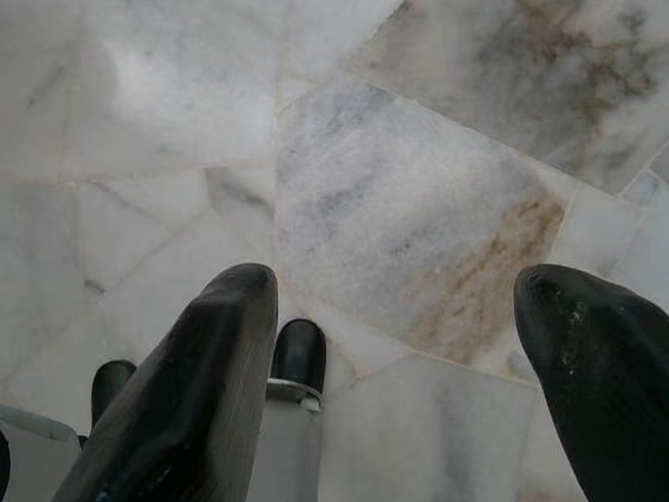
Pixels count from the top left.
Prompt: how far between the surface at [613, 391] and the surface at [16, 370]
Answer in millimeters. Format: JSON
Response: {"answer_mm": 779}

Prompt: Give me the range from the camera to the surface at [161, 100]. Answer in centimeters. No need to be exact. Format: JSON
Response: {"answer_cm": 71}

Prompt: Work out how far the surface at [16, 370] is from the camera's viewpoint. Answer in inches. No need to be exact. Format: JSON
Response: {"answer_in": 26}

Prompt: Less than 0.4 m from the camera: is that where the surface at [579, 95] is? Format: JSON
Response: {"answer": false}

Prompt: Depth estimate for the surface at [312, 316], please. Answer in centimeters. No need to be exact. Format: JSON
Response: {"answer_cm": 67}

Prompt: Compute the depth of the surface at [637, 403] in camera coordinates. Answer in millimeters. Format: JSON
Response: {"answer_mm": 65}

